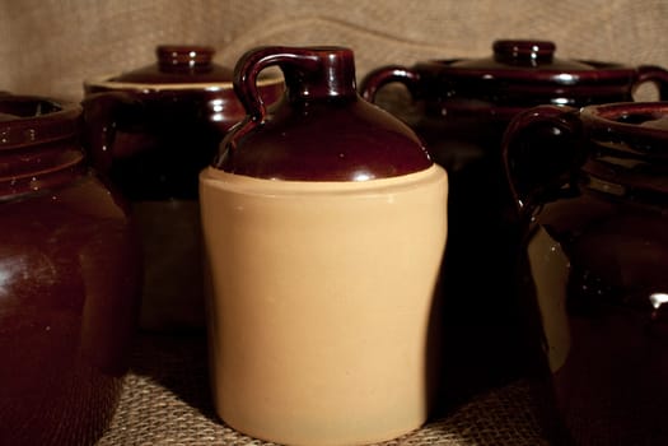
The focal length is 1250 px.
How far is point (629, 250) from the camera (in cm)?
56.6
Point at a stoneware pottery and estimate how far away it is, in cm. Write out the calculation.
Location: (164, 163)
Endpoints: (164, 46), (164, 329)
Span in the image = 329 - 46 = 283 px
Actual span: about 16.8 cm
Depth = focal length * actual span / span in the image = 1250 * 16.8 / 283 = 74.2 cm
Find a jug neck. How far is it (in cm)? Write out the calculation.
Location: (322, 75)
Endpoints: (285, 83), (354, 69)
Span in the image = sqrt((354 - 285)^2 + (83 - 69)^2) = 70 px
Actual span: about 3.6 cm
Depth = focal length * actual span / span in the image = 1250 * 3.6 / 70 = 64.3 cm
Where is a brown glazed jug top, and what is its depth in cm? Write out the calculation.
Location: (316, 124)
Endpoints: (239, 98), (430, 159)
Span in the image = sqrt((430 - 239)^2 + (159 - 98)^2) = 201 px
Actual span: about 10.2 cm
Depth = focal length * actual span / span in the image = 1250 * 10.2 / 201 = 63.4 cm
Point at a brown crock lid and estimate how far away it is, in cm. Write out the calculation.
Location: (178, 66)
Endpoints: (108, 79), (230, 69)
Span in the image = sqrt((230 - 108)^2 + (79 - 69)^2) = 122 px
Actual span: about 7.6 cm
Depth = focal length * actual span / span in the image = 1250 * 7.6 / 122 = 77.9 cm
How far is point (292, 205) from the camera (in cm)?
61.2
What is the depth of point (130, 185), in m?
0.75
